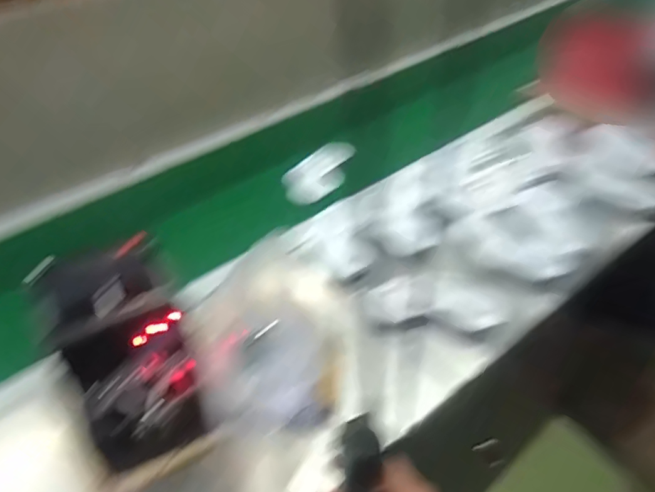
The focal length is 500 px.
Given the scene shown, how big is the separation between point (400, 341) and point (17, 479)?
49.2 cm

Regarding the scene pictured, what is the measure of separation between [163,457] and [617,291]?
3.192 ft

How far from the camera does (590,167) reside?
2.821ft

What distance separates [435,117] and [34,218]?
90.1 centimetres

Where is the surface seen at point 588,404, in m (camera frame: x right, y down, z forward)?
(0.552, 0.337, 1.108)

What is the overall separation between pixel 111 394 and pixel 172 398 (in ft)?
0.179

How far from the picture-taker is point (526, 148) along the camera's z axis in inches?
35.92

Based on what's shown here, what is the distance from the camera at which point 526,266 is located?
0.687 metres

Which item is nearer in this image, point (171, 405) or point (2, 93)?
point (171, 405)

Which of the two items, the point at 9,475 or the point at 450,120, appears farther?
the point at 450,120

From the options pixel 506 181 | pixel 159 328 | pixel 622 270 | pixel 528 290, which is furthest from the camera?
pixel 622 270

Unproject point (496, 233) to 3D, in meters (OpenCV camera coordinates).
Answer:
(0.240, -0.018, 0.731)

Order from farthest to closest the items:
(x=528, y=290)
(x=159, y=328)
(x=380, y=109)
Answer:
(x=380, y=109) > (x=528, y=290) > (x=159, y=328)

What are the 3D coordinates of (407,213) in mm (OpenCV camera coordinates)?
(118, -49, 760)

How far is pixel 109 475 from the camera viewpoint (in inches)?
18.41

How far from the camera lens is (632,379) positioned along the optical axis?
3.509 feet

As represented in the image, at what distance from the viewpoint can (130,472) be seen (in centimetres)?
47.1

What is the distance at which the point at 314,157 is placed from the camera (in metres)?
0.910

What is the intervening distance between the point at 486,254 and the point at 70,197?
2.192 feet

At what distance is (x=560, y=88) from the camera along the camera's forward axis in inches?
47.21

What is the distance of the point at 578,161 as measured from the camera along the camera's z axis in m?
0.875

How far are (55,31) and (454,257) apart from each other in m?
0.591

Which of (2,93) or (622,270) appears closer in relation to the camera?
(2,93)
